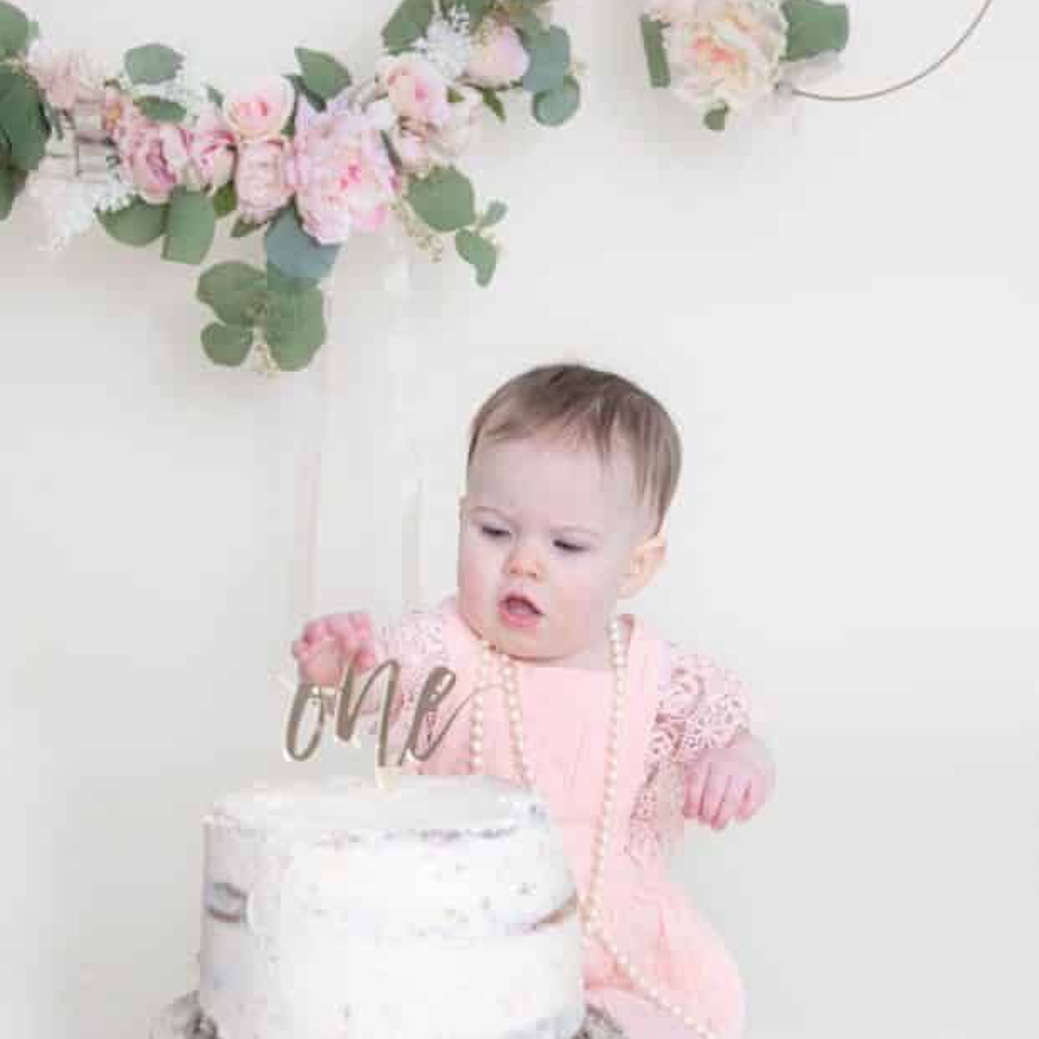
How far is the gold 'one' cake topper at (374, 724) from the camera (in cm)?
203.3
